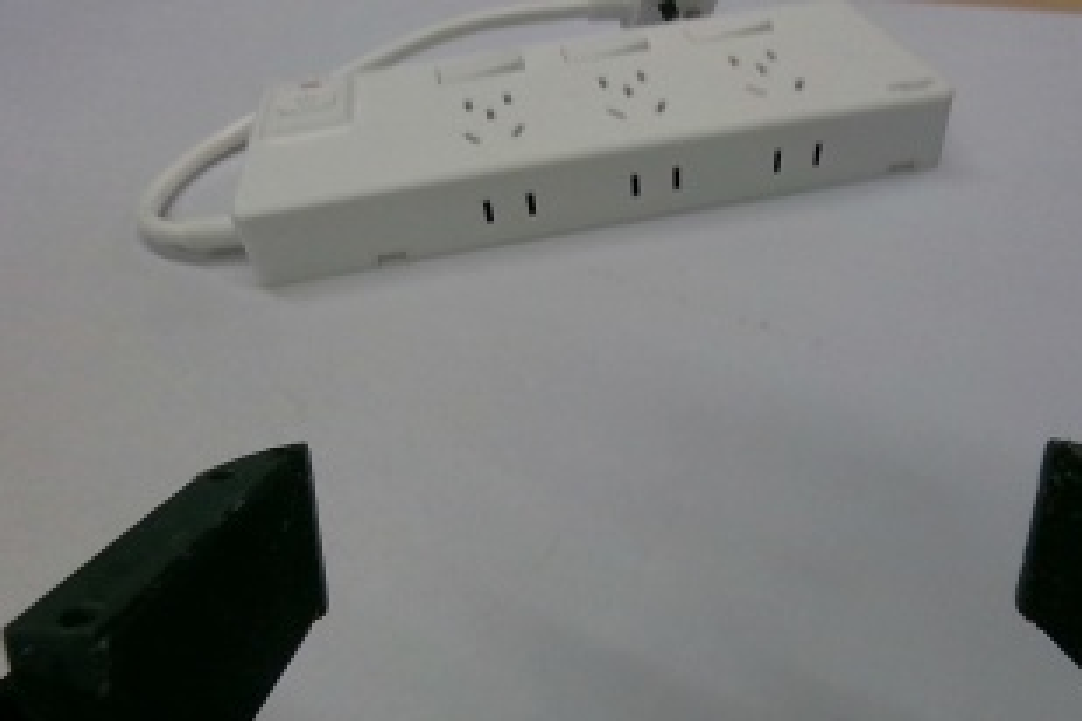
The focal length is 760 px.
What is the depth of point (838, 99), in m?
0.224
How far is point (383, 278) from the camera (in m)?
0.221
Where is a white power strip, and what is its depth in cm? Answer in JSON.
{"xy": [597, 141], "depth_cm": 21.8}
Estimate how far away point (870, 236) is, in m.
0.217
